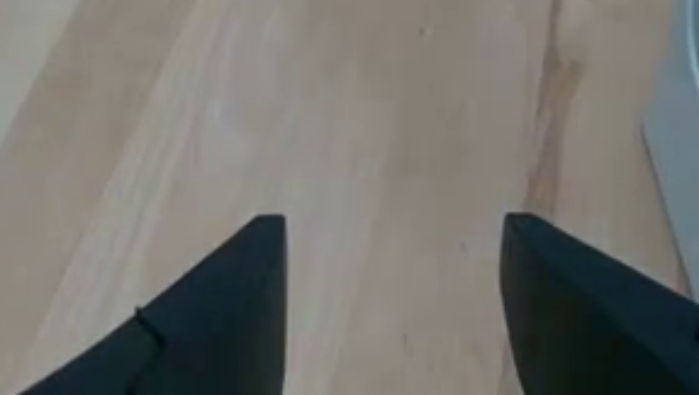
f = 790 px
Checking: how far is pixel (563, 225) from my camera right now? Reply in plain English. Estimated at 0.255 meters.
Checking: how far is pixel (239, 391) from my camera right now? Reply in plain English. Estimated at 0.074 meters.
Checking: how far is pixel (481, 357) from my camera right now? Reply in plain English. Estimated at 0.235 meters.
Checking: how far is pixel (549, 8) from my camera right now? Reply in plain English. Estimated at 0.301 meters.
